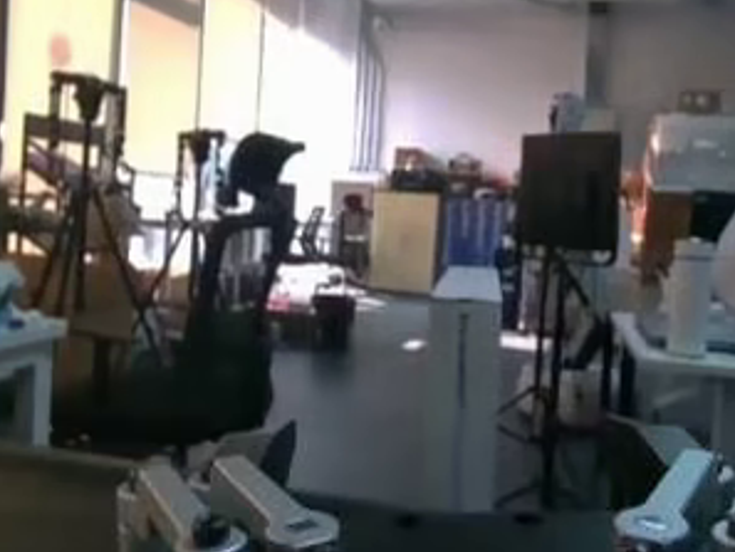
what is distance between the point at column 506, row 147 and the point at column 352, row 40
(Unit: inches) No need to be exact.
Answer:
69
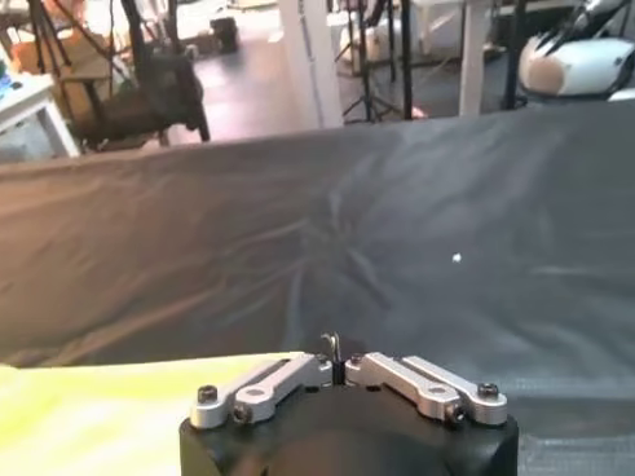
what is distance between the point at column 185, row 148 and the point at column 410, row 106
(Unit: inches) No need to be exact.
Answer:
71
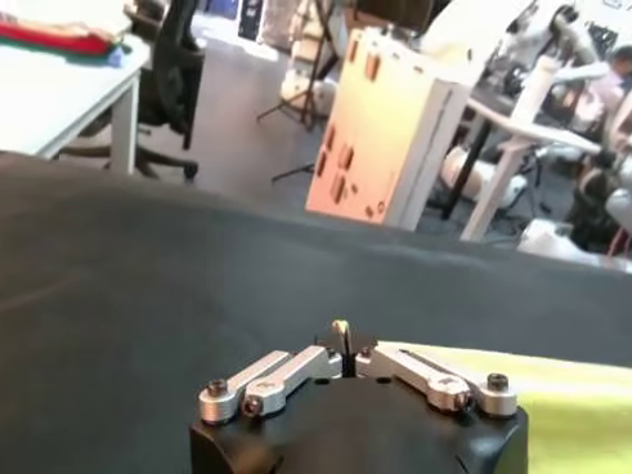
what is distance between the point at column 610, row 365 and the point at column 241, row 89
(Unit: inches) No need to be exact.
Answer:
145
